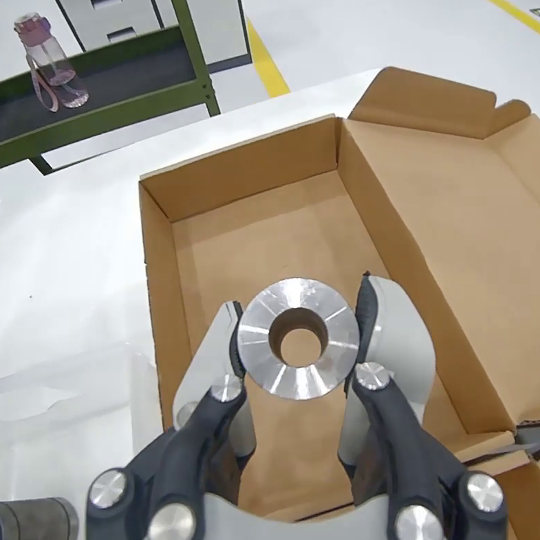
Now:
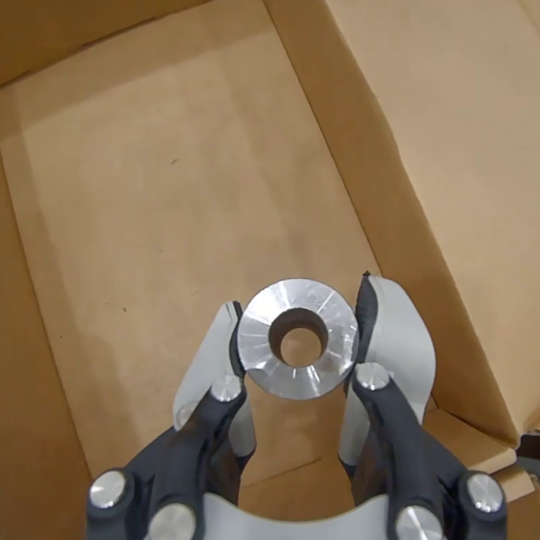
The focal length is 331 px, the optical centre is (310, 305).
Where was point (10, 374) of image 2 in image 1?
hidden
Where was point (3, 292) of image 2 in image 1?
[176, 337]
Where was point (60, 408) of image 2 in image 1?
hidden
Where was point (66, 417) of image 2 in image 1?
hidden
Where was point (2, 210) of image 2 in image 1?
[176, 290]
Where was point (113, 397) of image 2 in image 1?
hidden
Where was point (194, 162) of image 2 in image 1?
[296, 267]
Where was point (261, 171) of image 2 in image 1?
[338, 273]
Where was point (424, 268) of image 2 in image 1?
[445, 325]
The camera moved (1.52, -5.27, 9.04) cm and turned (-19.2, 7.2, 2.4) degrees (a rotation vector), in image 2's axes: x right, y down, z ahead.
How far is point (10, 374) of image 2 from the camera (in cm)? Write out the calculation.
Match in image 1: hidden, so can't triangulate
Depth by eye: about 16.0 cm
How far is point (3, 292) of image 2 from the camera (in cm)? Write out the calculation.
Match in image 1: (176, 337)
Lens distortion: too large to triangulate
Depth by eye: about 17.4 cm
